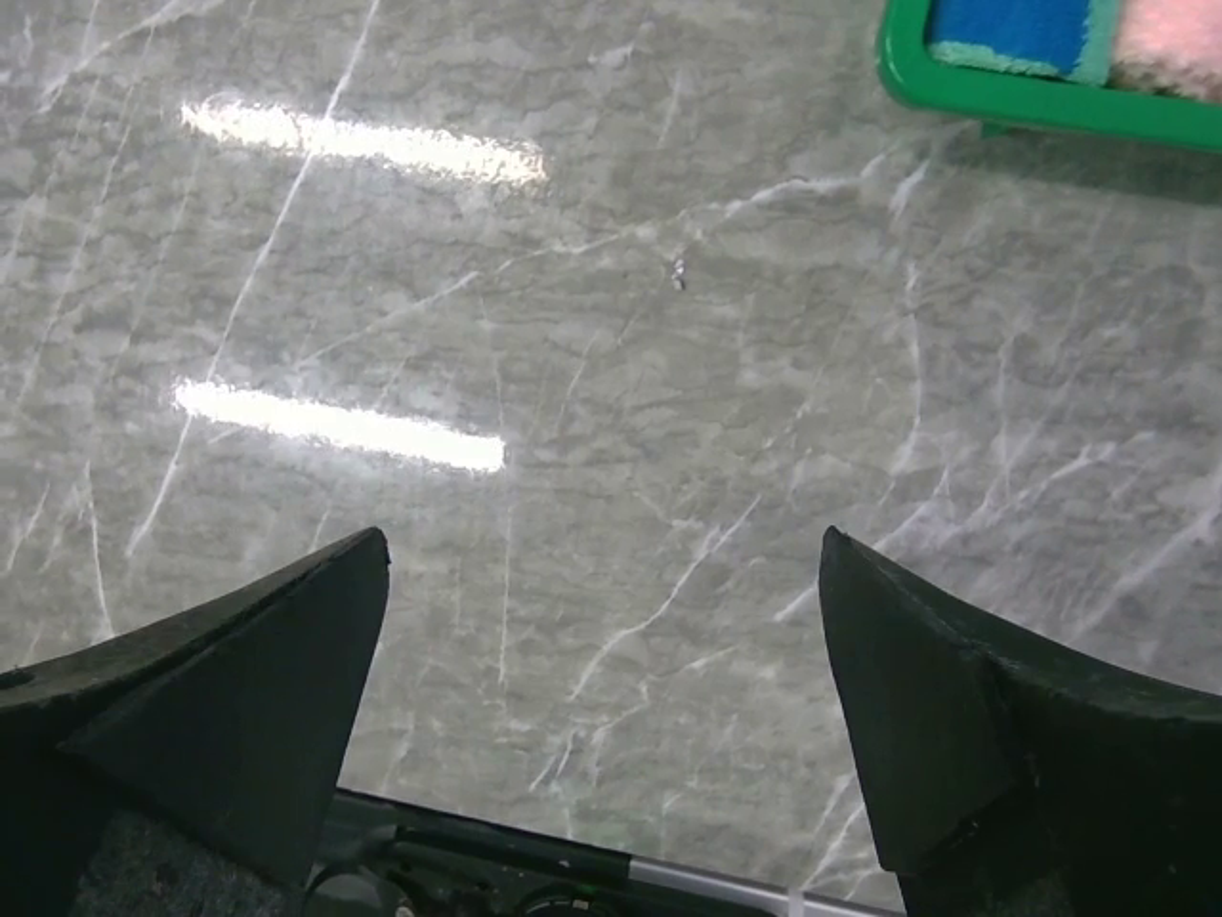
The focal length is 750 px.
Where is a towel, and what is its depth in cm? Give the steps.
Location: (1058, 39)
Opposite edges: (928, 42), (1112, 42)
Span in pixels = 1112 - 928 = 184 px
Real span ≈ 5.2 cm
Distance from the camera = focal length · real span / span in pixels = 750 · 5.2 / 184 = 21.2 cm
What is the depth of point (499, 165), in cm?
30.0
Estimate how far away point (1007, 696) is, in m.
0.075
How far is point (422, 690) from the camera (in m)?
0.361
